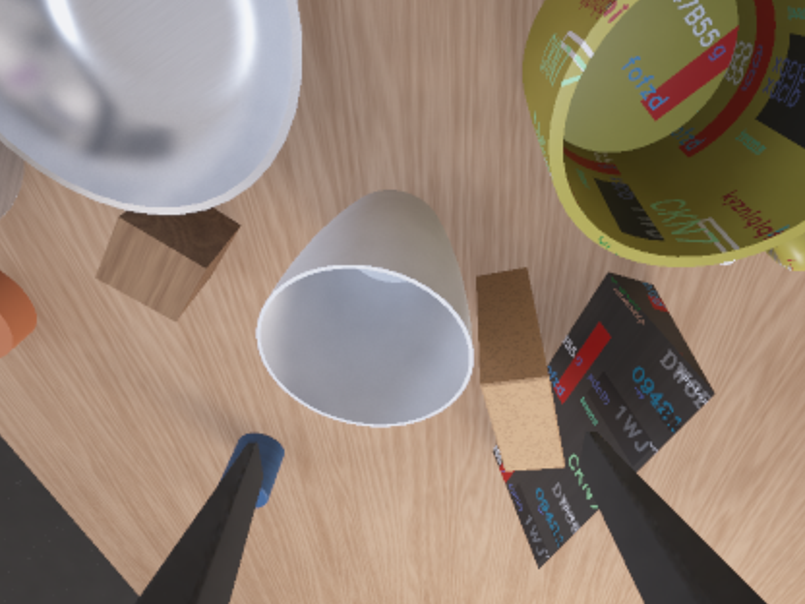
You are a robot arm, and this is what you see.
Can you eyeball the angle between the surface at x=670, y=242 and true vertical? 0 degrees
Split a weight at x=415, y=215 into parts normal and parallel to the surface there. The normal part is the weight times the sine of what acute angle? 11 degrees
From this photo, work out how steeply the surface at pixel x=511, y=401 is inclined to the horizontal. 0 degrees
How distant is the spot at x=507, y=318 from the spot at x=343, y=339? 71 millimetres
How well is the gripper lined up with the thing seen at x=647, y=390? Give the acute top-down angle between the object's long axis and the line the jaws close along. 75 degrees
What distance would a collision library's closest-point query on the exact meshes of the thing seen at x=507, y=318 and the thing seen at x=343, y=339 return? 9 millimetres
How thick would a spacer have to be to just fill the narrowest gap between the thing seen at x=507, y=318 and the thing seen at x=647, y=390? 8 millimetres
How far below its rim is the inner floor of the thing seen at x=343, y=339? 77 millimetres
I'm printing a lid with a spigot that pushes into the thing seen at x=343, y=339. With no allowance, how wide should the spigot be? 71 millimetres
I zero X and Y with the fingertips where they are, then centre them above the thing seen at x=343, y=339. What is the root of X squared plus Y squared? 28 millimetres
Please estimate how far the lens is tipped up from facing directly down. 38 degrees
